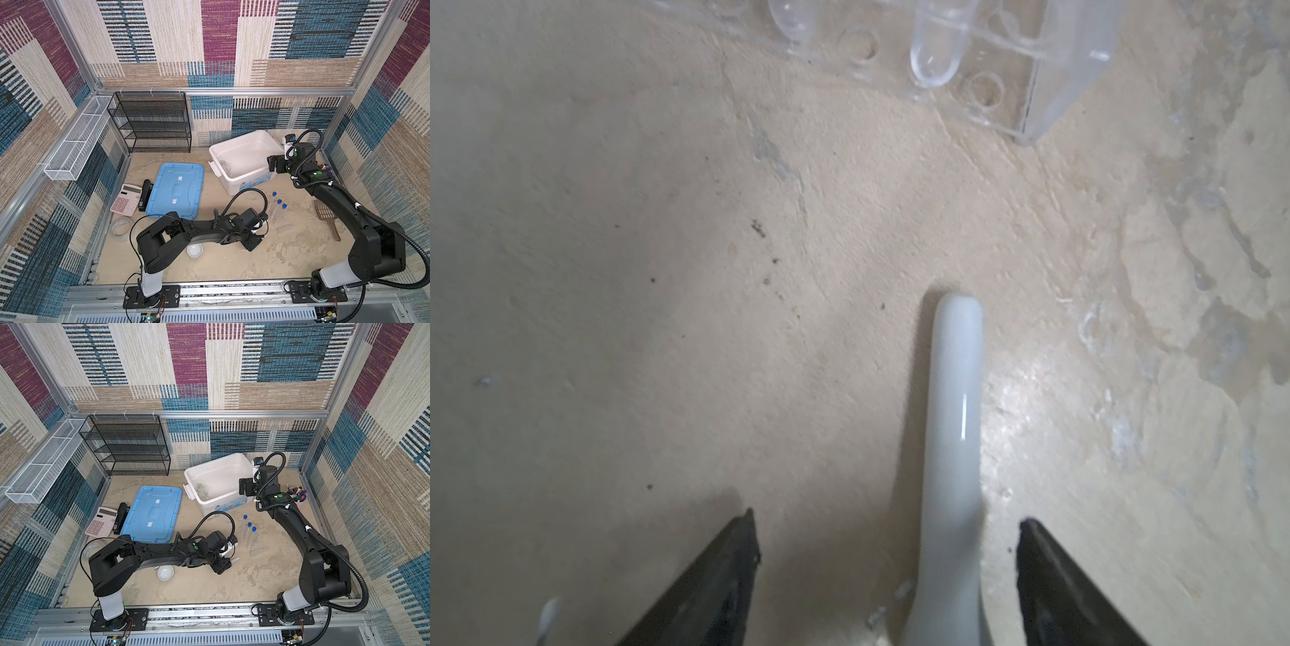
In the tool frame, the up-or-down offset from the tool line to the white pestle at (x=954, y=452) is 14 mm up.
In this image, the white pestle at (x=954, y=452) sits on the gripper's right.
In the gripper's forward direction, the gap from the tips to the white pestle at (x=954, y=452) measures 13 mm.
